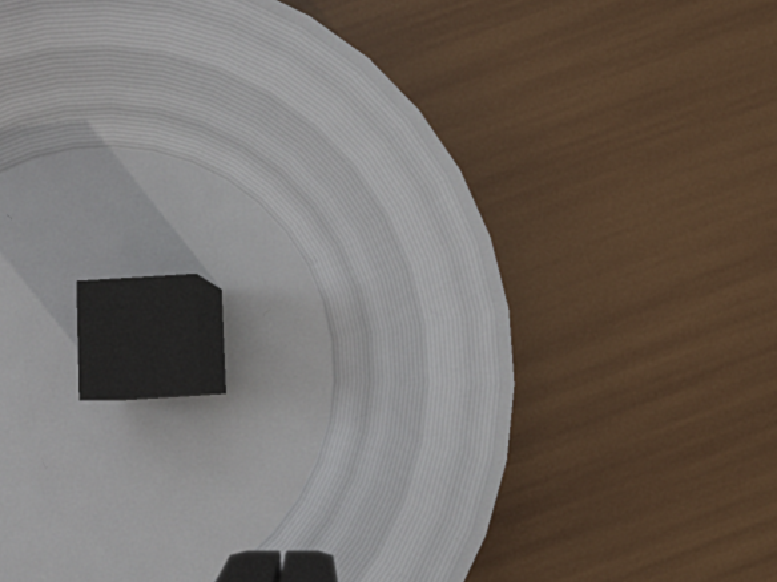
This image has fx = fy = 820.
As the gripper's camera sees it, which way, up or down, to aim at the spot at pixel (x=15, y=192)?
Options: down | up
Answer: up
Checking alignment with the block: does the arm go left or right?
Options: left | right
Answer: left
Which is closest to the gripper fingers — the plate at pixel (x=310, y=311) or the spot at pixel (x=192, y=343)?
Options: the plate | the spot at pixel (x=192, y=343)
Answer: the spot at pixel (x=192, y=343)
